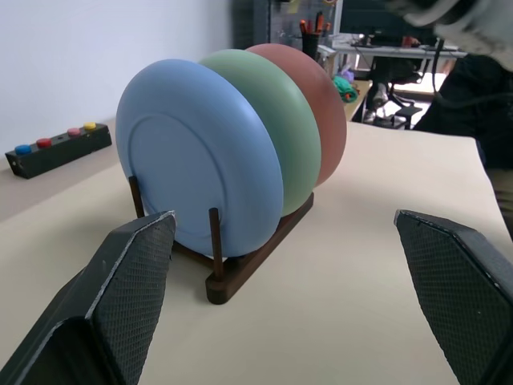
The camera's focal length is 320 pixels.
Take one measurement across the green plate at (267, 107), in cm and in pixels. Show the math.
Actual span ≈ 15.1 cm
Edge pixels: (236, 50), (312, 189)
Span in pixels = √((312 − 236)² + (189 − 50)²) = 158 px
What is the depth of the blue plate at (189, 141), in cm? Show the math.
Actual span ≈ 18.1 cm
Edge pixels: (147, 67), (251, 250)
Span in pixels = √((251 − 147)² + (250 − 67)²) = 210 px
Depth = focal length × actual span / span in pixels = 320 × 18.1 / 210 = 27.6 cm
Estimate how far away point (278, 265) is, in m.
0.333
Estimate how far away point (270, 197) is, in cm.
25.8
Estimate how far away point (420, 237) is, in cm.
8.8
